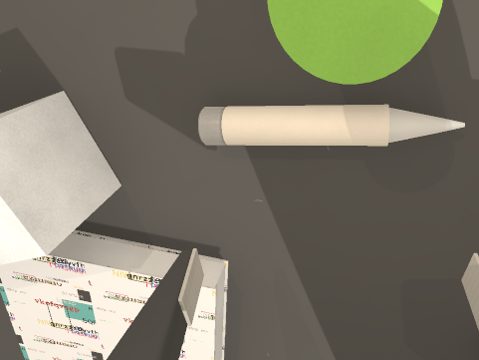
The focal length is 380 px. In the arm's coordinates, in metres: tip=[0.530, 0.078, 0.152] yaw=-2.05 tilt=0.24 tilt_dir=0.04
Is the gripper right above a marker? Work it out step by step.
Marker: at (315, 125)
Where the gripper would land: (339, 191)
Offset right in the picture ≈ -0.011 m
Offset up in the picture ≈ 0.041 m
Picture right, in the arm's axes = (cos(yaw), sin(yaw)) = (cos(-2.05), sin(-2.05)) = (-0.461, -0.887)
Picture up, in the arm's axes = (-sin(yaw), cos(yaw)) = (0.887, -0.461)
Move = offset right × picture right + offset up × picture up = -0.011 × (-0.461, -0.887) + 0.041 × (0.887, -0.461) = (0.041, -0.009) m
New position = tip + move = (0.530, 0.078) + (0.041, -0.009) = (0.571, 0.069) m
Length of the move = √(0.041² + (-0.009)²) = 0.042 m
Lined up (within 0.02 m)? 0.042 ≥ 0.02, so no
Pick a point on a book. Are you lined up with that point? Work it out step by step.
Book: at (98, 307)
Where the gripper would land: (339, 191)
Offset right in the picture ≈ -0.138 m
Offset up in the picture ≈ -0.080 m
Picture right, in the arm's axes = (cos(yaw), sin(yaw)) = (cos(-2.05), sin(-2.05)) = (-0.461, -0.887)
Picture up, in the arm's axes = (-sin(yaw), cos(yaw)) = (0.887, -0.461)
Move = offset right × picture right + offset up × picture up = -0.138 × (-0.461, -0.887) + (-0.080) × (0.887, -0.461) = (-0.007, 0.159) m
New position = tip + move = (0.530, 0.078) + (-0.007, 0.159) = (0.523, 0.237) m
Length of the move = √((-0.007)² + 0.159²) = 0.159 m
Lined up (within 0.02 m)? 0.159 ≥ 0.02, so no
